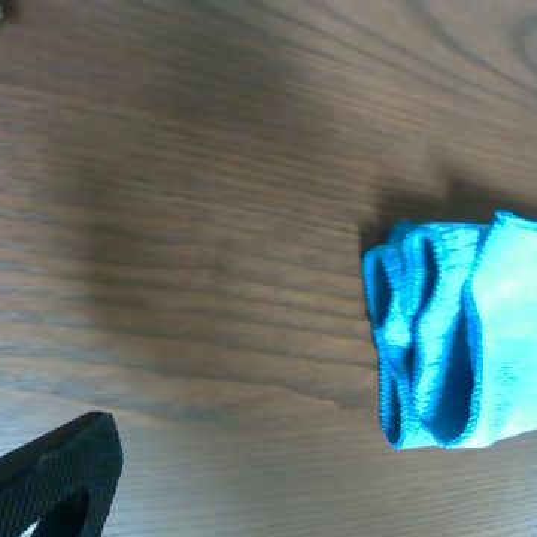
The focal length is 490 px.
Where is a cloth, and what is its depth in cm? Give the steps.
Pixel: (485, 293)
Endpoints: (478, 224), (500, 437)
Apparent size = √((500 − 478)² + (437 − 224)²) = 214 px
Real size ≈ 11.0 cm
Distance from the camera = focal length × real size / apparent size = 490 × 11.0 / 214 = 25.2 cm
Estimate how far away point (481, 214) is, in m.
0.31
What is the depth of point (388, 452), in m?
0.27
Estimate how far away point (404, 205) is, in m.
0.28
